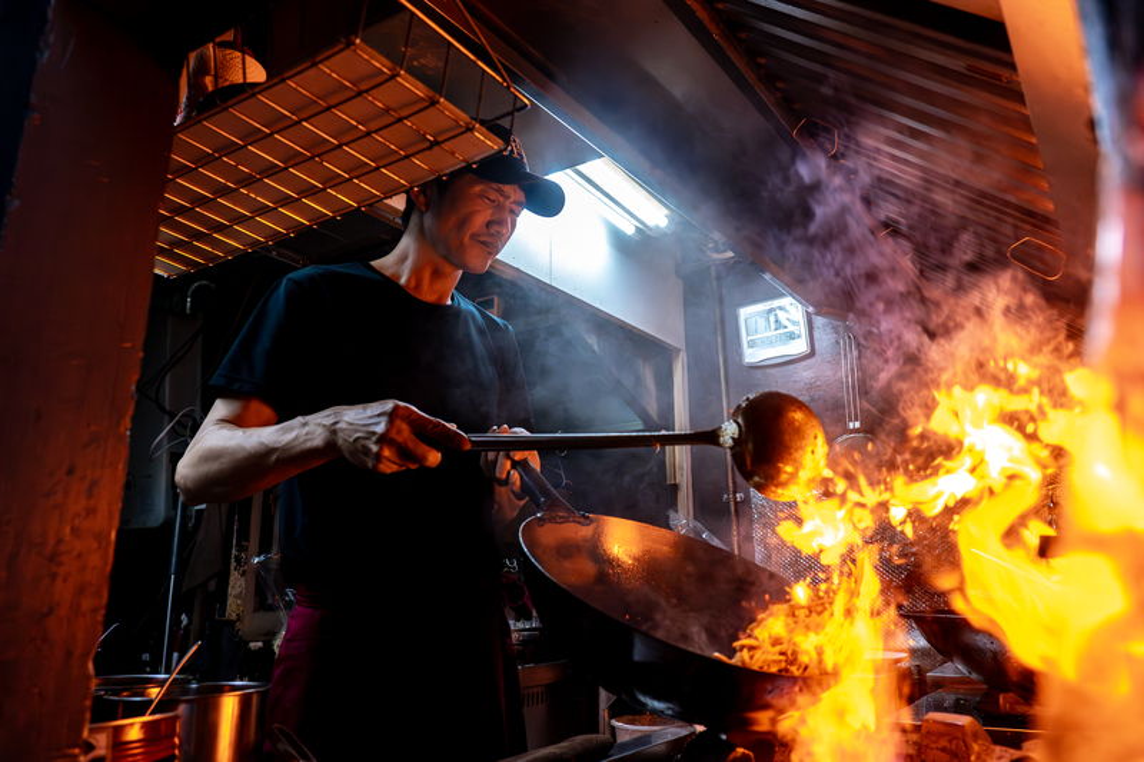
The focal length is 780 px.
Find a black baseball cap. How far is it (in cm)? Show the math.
Position in the image: (519, 175)
Opposite edges: (486, 127), (558, 213)
Span in pixels = sqrt((558 - 486)**2 + (213 - 127)**2) = 112 px
Real span ~ 14.3 cm
Distance from the camera = focal length * real span / span in pixels = 780 * 14.3 / 112 = 99.6 cm
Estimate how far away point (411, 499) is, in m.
0.912
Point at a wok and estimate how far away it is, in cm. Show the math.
Position in the image: (654, 611)
Opposite edges: (525, 522), (791, 705)
Span in pixels = sqrt((791 - 525)**2 + (705 - 522)**2) = 323 px
Real span ~ 37.0 cm
Distance from the camera = focal length * real span / span in pixels = 780 * 37.0 / 323 = 89.3 cm
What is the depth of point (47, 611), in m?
0.437
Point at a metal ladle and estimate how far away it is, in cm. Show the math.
Position in the image: (748, 435)
Opposite edges: (468, 435), (825, 446)
Span in pixels = sqrt((825 - 468)**2 + (446 - 435)**2) = 357 px
Real span ~ 35.6 cm
Distance from the camera = focal length * real span / span in pixels = 780 * 35.6 / 357 = 77.8 cm
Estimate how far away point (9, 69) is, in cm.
45.9
